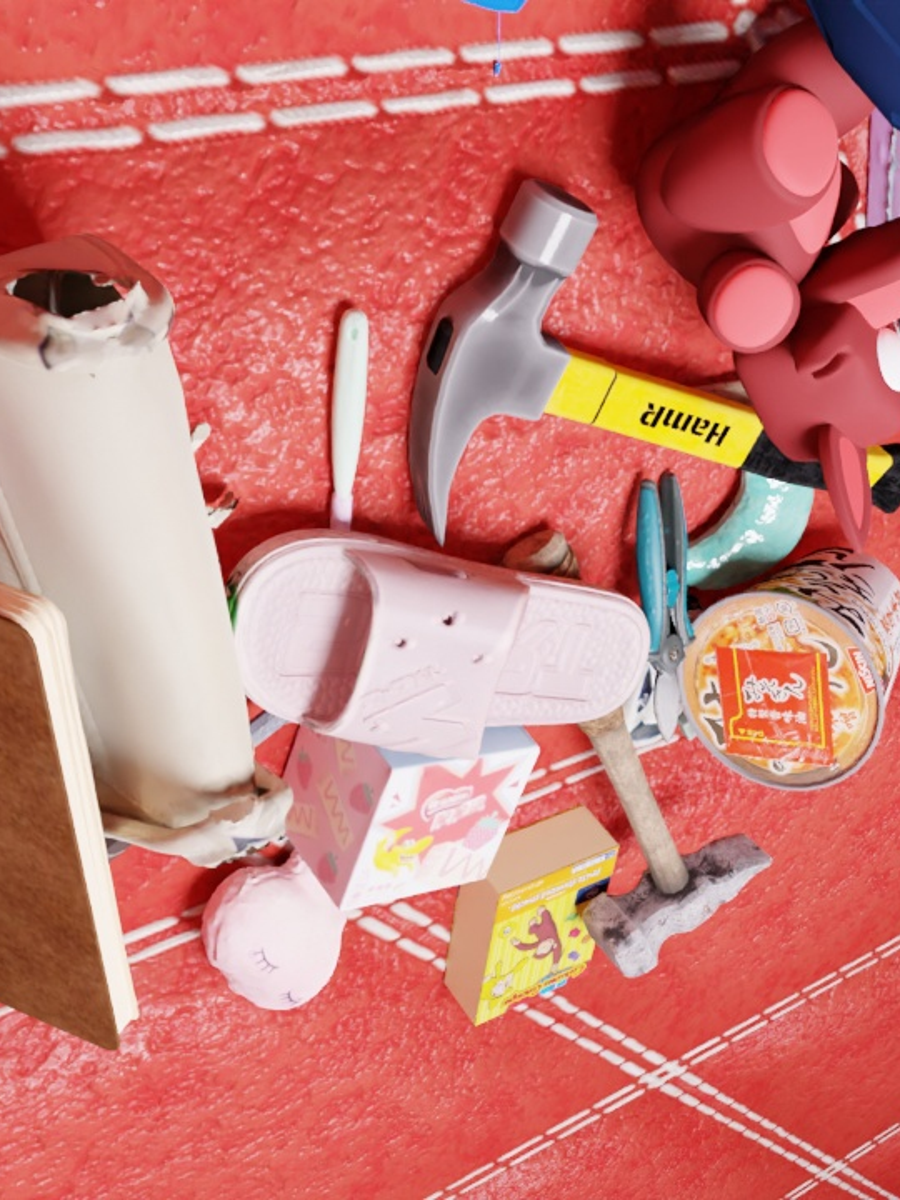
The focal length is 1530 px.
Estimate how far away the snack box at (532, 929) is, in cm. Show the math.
Endpoints: (586, 807), (477, 1025)
True size ≈ 15.6 cm
Apparent size = √((586 − 477)² + (1025 − 807)²) = 244 px
Distance from the camera = focal length × true size ÷ apparent size = 1530 × 15.6 ÷ 244 = 97.8 cm
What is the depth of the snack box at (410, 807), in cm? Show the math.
Endpoints: (282, 773), (531, 773)
True size ≈ 12.8 cm
Apparent size = 531 − 282 = 249 px
Distance from the camera = focal length × true size ÷ apparent size = 1530 × 12.8 ÷ 249 = 78.7 cm
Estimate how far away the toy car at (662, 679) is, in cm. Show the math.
Endpoints: (667, 601), (675, 738)
True size ≈ 8.2 cm
Apparent size = √((675 − 667)² + (738 − 601)²) = 137 px
Distance from the camera = focal length × true size ÷ apparent size = 1530 × 8.2 ÷ 137 = 91.6 cm
